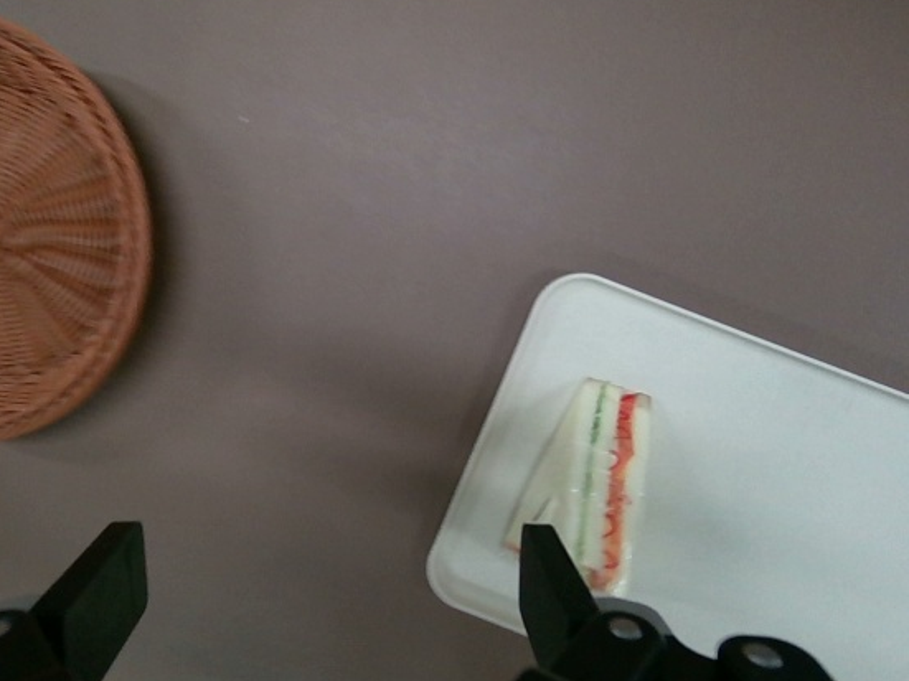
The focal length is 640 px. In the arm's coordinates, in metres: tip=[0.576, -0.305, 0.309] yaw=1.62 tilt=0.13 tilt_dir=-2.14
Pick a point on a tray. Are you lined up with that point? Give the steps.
Tray: at (774, 516)
Going straight down, the gripper lands at: (410, 358)
Gap right in the image ≈ 0.260 m
Gap up in the image ≈ -0.115 m
Image right, in the arm's axes = (cos(yaw), sin(yaw)) = (cos(1.62), sin(1.62)) = (-0.049, 0.999)
Image up, in the arm's axes = (-sin(yaw), cos(yaw)) = (-0.999, -0.049)
Move = gap right × image right + gap up × image up = 0.260 × (-0.049, 0.999) + (-0.115) × (-0.999, -0.049) = (0.102, 0.265) m
Target = tip + move = (0.576, -0.305) + (0.102, 0.265) = (0.678, -0.040) m
Distance to move = √(0.102² + 0.265²) = 0.284 m
Lined up (within 0.02 m)? 0.284 ≥ 0.02, so no
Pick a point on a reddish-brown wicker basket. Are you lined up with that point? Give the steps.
Reddish-brown wicker basket: at (2, 218)
Going straight down, the gripper lands at: (410, 358)
Gap right in the image ≈ -0.302 m
Gap up in the image ≈ 0.107 m
Image right, in the arm's axes = (cos(yaw), sin(yaw)) = (cos(1.62), sin(1.62)) = (-0.049, 0.999)
Image up, in the arm's axes = (-sin(yaw), cos(yaw)) = (-0.999, -0.049)
Move = gap right × image right + gap up × image up = -0.302 × (-0.049, 0.999) + 0.107 × (-0.999, -0.049) = (-0.092, -0.307) m
Target = tip + move = (0.576, -0.305) + (-0.092, -0.307) = (0.484, -0.612) m
Distance to move = √((-0.092)² + (-0.307)²) = 0.320 m
Lined up (within 0.02 m)? 0.320 ≥ 0.02, so no
